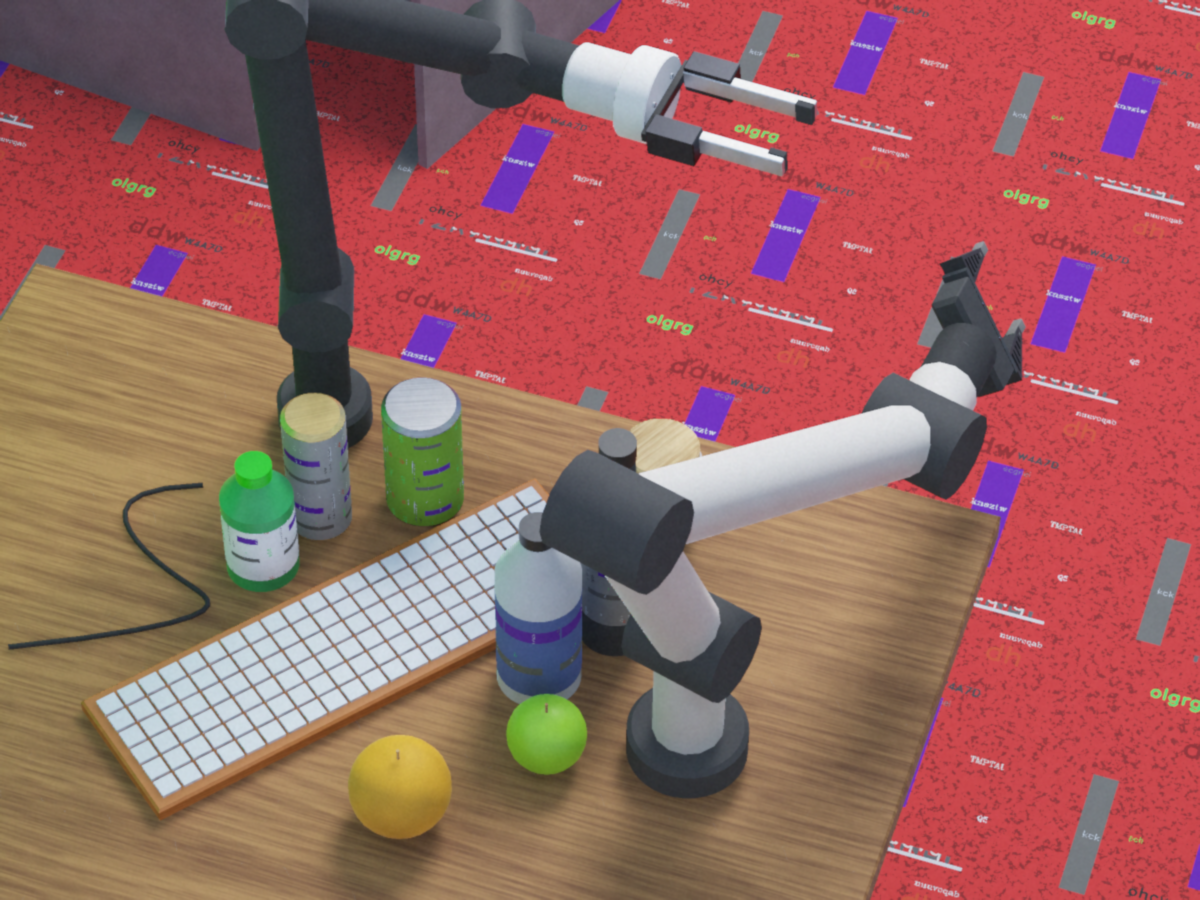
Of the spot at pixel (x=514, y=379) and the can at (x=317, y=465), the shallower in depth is the can at (x=317, y=465).
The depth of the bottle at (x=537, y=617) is 2.76 meters.
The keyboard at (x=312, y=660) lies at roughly 2.85 meters from the camera.
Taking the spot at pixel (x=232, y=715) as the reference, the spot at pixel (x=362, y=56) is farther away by 1.75 meters.
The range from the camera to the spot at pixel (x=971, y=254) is 2.94 meters.
